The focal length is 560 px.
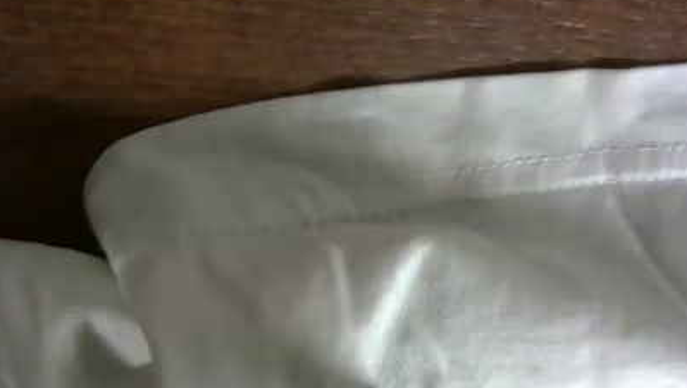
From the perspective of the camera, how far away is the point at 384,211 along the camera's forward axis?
9.9cm

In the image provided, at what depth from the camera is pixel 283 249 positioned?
90 mm

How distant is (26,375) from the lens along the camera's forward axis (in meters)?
0.08

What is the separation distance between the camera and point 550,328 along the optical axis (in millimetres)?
100

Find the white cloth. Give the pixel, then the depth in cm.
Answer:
(526, 230), 10.7 cm

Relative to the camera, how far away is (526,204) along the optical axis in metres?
0.11

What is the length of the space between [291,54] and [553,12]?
0.05m

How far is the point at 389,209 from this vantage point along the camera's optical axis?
0.326 feet

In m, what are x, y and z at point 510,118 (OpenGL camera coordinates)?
(0.030, 0.013, -0.103)

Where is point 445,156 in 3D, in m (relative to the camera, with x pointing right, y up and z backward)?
(0.018, 0.007, -0.102)

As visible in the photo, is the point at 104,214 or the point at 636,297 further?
the point at 636,297

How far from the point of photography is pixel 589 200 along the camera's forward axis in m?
0.11

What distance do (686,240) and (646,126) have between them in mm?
24

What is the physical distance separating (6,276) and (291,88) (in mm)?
53

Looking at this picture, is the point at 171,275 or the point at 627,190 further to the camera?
the point at 627,190

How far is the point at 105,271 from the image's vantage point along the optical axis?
0.09 m
